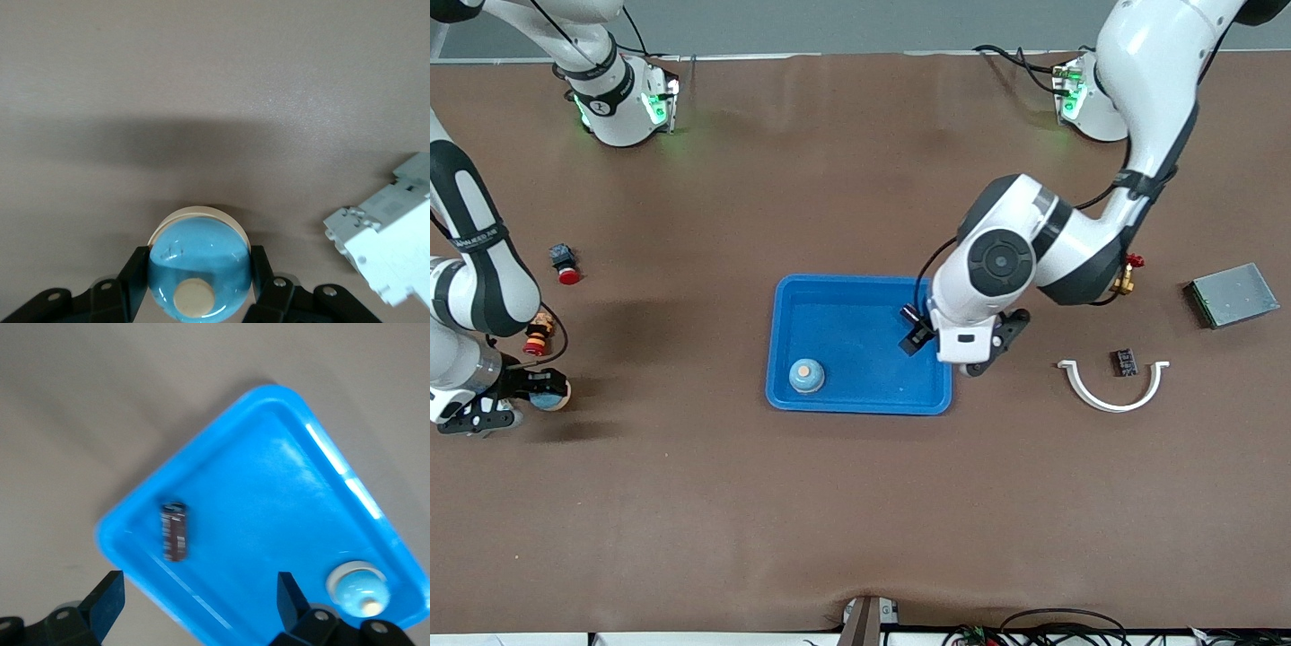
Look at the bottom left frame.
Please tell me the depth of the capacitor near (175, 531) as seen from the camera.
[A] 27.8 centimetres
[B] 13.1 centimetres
[A] 27.8 centimetres
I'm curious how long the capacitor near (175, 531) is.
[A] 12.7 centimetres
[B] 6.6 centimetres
[B] 6.6 centimetres
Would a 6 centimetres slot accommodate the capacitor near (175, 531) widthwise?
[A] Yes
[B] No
[A] Yes
